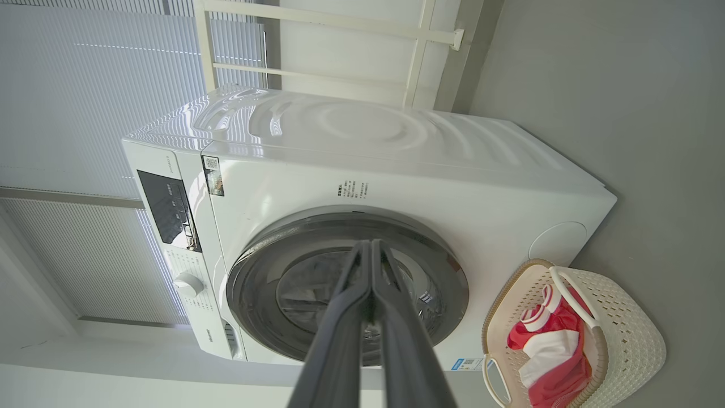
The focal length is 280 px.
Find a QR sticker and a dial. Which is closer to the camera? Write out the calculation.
QR sticker: at (214, 175), depth ≈ 44.0 cm
Dial: at (187, 284), depth ≈ 57.1 cm
Depths: 44.0 < 57.1
Closer to the camera: QR sticker
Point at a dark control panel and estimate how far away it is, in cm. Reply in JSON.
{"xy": [170, 209], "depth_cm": 48.3}
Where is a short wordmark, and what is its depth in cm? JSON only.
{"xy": [212, 330], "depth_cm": 67.5}
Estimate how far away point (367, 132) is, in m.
0.591
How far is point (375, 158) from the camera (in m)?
0.467
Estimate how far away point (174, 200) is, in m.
0.470
